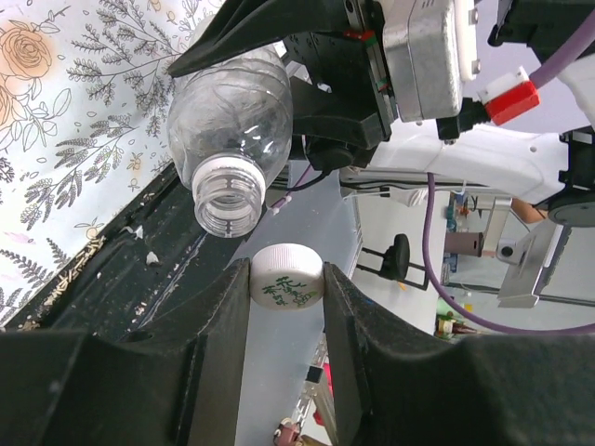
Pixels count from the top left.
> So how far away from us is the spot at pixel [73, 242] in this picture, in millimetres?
The spot at pixel [73, 242] sits about 242 millimetres away.
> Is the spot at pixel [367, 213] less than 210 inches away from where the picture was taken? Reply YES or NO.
YES
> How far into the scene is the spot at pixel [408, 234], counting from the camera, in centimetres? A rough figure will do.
The depth is 287 centimetres.
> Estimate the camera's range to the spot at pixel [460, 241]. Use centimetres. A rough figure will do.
Somewhere near 297 centimetres.
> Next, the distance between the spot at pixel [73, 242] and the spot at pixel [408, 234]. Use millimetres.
Roughly 2841 millimetres in a straight line.
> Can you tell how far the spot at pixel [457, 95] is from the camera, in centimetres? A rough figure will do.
The spot at pixel [457, 95] sits about 14 centimetres away.
